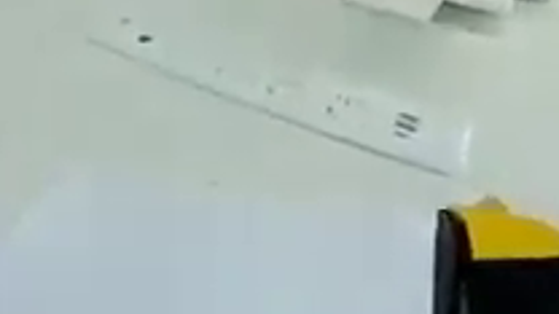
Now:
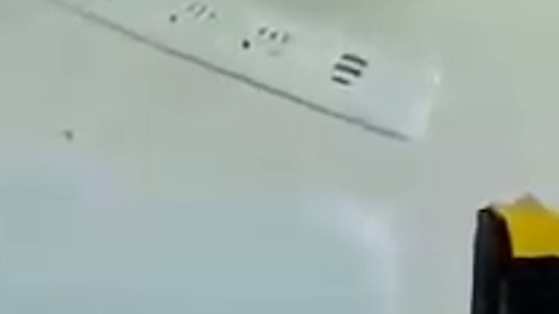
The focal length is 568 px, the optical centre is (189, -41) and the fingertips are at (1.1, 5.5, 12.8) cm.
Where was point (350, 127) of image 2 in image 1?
[410, 169]
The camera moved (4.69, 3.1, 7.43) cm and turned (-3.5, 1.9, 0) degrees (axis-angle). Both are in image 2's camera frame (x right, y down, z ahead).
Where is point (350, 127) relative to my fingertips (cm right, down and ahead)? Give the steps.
Same point in image 1: (410, 169)
Lens distortion: too large to triangulate
Depth ≈ 21.6 cm
Right of the camera ≈ 6.5 cm
Down from the camera ≈ 6.8 cm
Offset = (right, down, depth) - fingertips = (6.5, 6.8, 21.6) - (1.1, 5.5, 12.8) = (5.4, 1.3, 8.8) cm
Between the fingers? no
